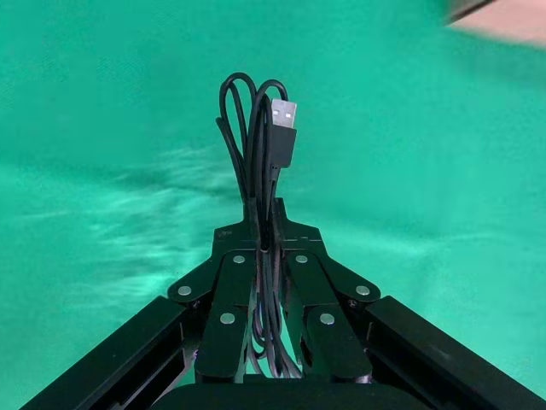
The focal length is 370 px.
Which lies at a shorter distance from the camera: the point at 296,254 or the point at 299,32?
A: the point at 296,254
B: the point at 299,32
A
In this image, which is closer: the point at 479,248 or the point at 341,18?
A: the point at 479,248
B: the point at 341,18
B
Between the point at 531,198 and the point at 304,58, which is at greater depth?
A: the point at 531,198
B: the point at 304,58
A
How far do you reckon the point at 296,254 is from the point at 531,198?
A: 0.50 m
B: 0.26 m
B
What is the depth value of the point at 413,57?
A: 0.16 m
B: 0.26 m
B
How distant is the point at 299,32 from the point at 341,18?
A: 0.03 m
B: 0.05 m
A
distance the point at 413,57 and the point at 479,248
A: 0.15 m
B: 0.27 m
A
